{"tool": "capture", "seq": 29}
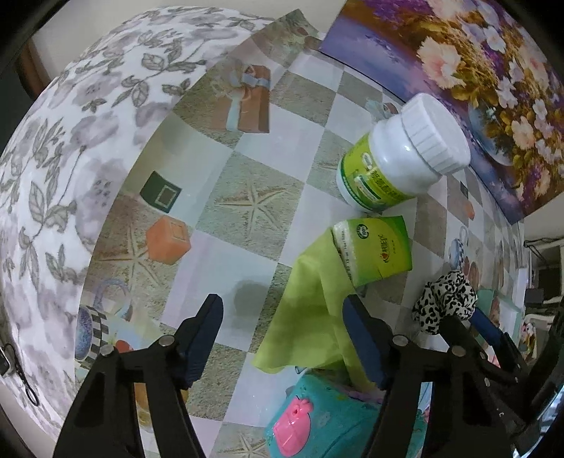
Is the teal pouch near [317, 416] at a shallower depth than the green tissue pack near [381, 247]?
yes
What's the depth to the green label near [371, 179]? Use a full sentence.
The image puts the green label near [371, 179] at a depth of 13.1 cm.
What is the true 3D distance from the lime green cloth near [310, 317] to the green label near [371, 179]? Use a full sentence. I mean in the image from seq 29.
The estimated distance from the green label near [371, 179] to the lime green cloth near [310, 317] is 10.2 cm.
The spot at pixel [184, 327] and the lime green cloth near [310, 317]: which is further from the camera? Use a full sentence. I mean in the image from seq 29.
Checking the spot at pixel [184, 327] against the lime green cloth near [310, 317], the farther from the camera turns out to be the lime green cloth near [310, 317].
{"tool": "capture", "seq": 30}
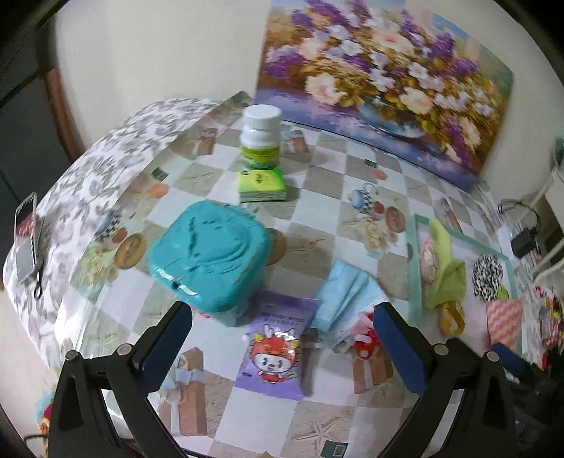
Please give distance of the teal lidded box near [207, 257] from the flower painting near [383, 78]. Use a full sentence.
distance from the teal lidded box near [207, 257] to the flower painting near [383, 78] is roughly 46.8 cm
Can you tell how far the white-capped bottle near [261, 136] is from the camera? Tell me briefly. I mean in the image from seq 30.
The depth of the white-capped bottle near [261, 136] is 25.9 cm.
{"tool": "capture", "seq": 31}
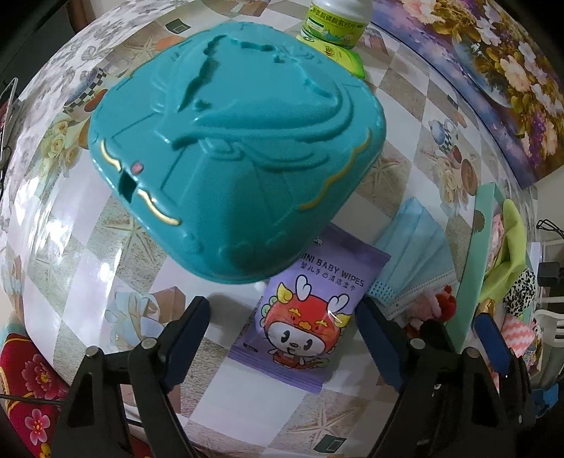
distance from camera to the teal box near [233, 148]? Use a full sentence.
The distance between the lens and the teal box near [233, 148] is 4.3 cm.
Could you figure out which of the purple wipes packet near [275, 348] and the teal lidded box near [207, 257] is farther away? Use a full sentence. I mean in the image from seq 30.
Of the purple wipes packet near [275, 348] and the teal lidded box near [207, 257], the more remote from the camera is the purple wipes packet.
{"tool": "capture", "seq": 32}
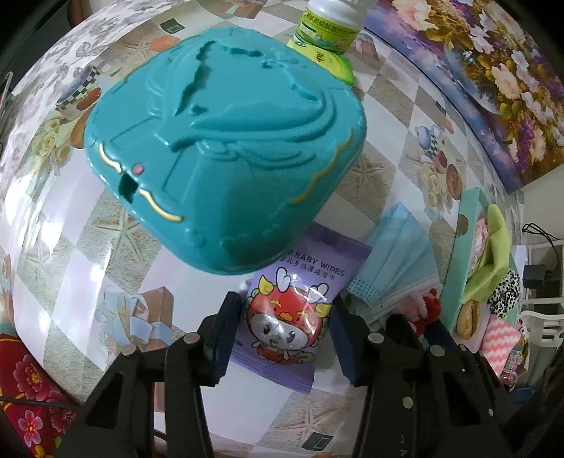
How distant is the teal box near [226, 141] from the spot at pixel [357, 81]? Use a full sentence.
The segment joining the spot at pixel [357, 81] and the teal box near [226, 141] has a length of 22.1 cm.
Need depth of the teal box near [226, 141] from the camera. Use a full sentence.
The camera's distance to the teal box near [226, 141] comes out to 4.5 cm.
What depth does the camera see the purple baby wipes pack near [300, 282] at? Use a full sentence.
Seen from the camera, the purple baby wipes pack near [300, 282] lies at a depth of 11.4 cm.
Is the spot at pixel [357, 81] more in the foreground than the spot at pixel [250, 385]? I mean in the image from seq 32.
no
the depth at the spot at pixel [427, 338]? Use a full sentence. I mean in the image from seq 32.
Along the camera's viewing axis, the spot at pixel [427, 338] is 13.2 cm out.
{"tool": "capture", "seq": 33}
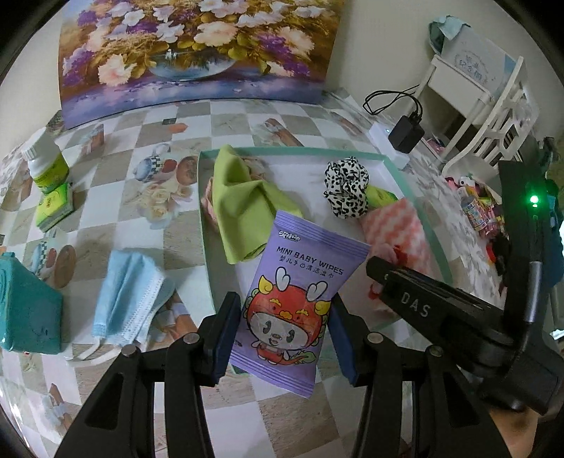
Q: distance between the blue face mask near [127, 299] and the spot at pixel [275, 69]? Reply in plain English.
Straight-line distance, the blue face mask near [127, 299] to the spot at pixel [275, 69]: 45.3 cm.
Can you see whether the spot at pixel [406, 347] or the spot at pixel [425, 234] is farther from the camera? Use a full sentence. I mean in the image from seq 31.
For the spot at pixel [406, 347] versus the spot at pixel [425, 234], the deeper object is the spot at pixel [425, 234].
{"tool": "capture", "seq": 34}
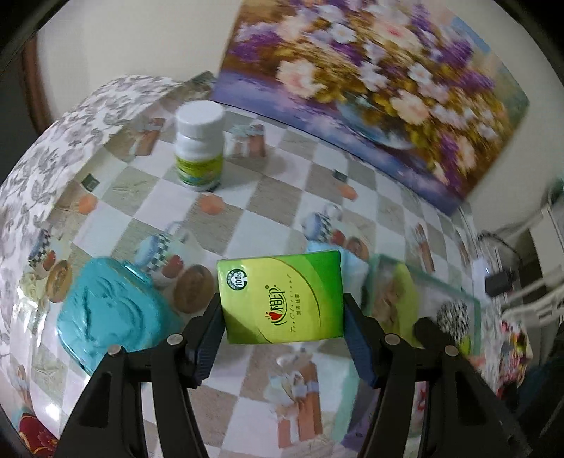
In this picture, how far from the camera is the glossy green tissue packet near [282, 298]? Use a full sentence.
From the viewpoint of this photo, the glossy green tissue packet near [282, 298] is 10.2 cm away.
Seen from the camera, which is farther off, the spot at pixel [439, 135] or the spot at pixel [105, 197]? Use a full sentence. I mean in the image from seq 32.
Given the spot at pixel [439, 135] and the spot at pixel [105, 197], the farther one from the lens is the spot at pixel [439, 135].
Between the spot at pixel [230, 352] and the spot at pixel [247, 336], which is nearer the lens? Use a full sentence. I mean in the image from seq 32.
Of the spot at pixel [247, 336] and the spot at pixel [230, 352], the lower depth value goes to the spot at pixel [230, 352].
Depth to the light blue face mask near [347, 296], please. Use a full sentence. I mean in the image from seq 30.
Looking through the camera, the light blue face mask near [347, 296] is about 21.0 cm away.
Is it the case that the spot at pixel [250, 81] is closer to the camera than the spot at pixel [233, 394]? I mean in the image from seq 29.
no
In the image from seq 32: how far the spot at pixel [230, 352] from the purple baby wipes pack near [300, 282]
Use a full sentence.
The direct distance between the spot at pixel [230, 352] and the purple baby wipes pack near [300, 282] works out to 5.1 cm.
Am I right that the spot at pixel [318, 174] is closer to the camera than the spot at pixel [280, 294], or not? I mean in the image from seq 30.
no
